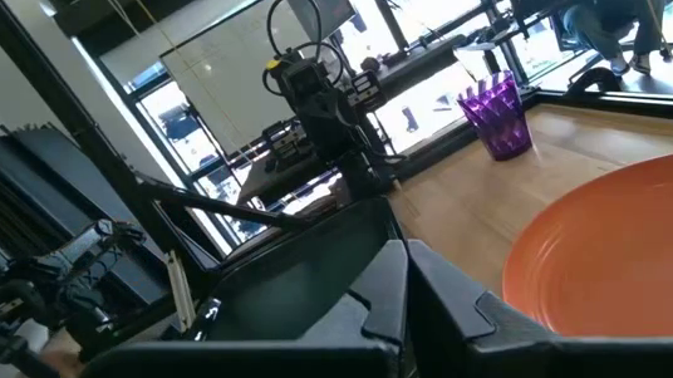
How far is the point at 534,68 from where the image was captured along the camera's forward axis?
3.280 metres

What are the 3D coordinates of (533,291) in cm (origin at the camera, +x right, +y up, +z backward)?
(16.0, -8.4, -32.2)

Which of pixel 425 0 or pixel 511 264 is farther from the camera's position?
pixel 425 0

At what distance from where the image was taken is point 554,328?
0.971 feet

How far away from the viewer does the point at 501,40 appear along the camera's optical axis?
239.5 cm

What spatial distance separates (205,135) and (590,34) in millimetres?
3069

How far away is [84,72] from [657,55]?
416.9cm

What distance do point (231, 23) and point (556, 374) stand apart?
141.44 inches

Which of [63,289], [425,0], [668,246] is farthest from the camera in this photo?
[425,0]

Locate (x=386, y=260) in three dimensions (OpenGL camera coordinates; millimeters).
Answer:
(11, -16, -91)

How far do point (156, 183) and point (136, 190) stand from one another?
0.035m

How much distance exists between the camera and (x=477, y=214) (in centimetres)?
51.1

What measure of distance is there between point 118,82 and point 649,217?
382.7cm

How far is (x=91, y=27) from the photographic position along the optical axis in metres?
3.335

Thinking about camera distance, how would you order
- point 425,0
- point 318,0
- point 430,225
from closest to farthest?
point 430,225
point 318,0
point 425,0

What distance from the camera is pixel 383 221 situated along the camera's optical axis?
0.634 meters

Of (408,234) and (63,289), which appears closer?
(408,234)

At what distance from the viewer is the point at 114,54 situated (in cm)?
339.9

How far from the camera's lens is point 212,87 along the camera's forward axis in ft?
11.127

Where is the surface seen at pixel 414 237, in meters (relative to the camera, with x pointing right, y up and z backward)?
(0.106, -0.066, -0.547)

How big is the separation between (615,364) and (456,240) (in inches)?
18.38

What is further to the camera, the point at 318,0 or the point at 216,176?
the point at 216,176

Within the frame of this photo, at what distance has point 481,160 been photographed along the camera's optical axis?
65.6 centimetres
